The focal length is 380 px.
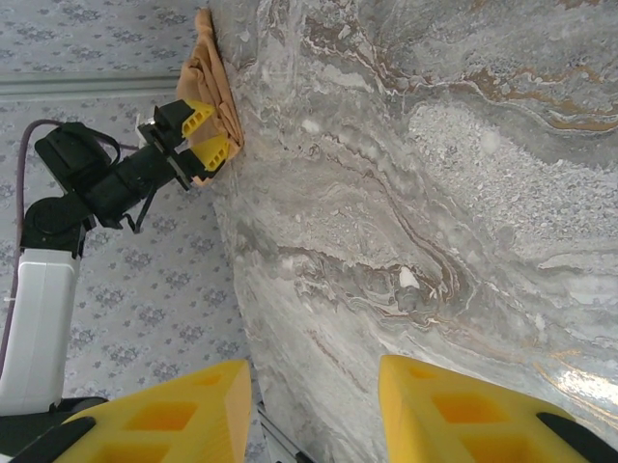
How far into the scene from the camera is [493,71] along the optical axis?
202mm

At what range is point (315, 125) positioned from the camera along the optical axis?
367 mm

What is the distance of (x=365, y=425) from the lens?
16.26 inches

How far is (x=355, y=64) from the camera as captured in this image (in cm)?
29.7

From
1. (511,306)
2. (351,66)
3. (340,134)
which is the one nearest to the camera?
(511,306)

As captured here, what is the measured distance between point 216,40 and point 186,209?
366 millimetres

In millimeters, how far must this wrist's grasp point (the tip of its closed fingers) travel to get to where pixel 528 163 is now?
169

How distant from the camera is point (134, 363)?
724mm

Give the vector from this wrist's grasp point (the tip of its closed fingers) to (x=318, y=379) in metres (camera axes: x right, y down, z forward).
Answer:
(0.009, 0.160, 0.403)

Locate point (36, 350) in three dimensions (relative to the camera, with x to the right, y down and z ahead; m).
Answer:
(-0.304, 0.132, 0.414)

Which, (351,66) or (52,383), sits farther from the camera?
(52,383)

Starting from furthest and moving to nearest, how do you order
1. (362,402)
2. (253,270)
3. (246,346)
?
(246,346)
(253,270)
(362,402)

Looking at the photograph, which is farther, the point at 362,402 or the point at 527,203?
the point at 362,402

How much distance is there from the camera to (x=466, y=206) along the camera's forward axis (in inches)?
9.29

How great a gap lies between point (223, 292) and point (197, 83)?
0.441 metres

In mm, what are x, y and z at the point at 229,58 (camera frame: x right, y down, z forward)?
(-112, -240, 518)

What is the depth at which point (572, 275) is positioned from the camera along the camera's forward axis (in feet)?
0.621

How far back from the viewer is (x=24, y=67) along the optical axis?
2.117 ft

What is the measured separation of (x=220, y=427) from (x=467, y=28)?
9.07 inches

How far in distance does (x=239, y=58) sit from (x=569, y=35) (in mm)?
406

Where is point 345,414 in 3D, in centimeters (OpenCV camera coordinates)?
(4.2, 21.9, 45.0)

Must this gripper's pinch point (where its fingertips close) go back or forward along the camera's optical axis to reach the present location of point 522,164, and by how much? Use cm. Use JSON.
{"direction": "forward", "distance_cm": 10.6}

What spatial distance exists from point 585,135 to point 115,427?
0.680 ft

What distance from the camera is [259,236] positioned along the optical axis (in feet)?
1.876

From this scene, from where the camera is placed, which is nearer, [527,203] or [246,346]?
[527,203]

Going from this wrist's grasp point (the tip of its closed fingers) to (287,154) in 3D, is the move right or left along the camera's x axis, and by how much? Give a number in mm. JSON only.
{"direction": "left", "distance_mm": 27}

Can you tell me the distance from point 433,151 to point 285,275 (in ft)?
1.025
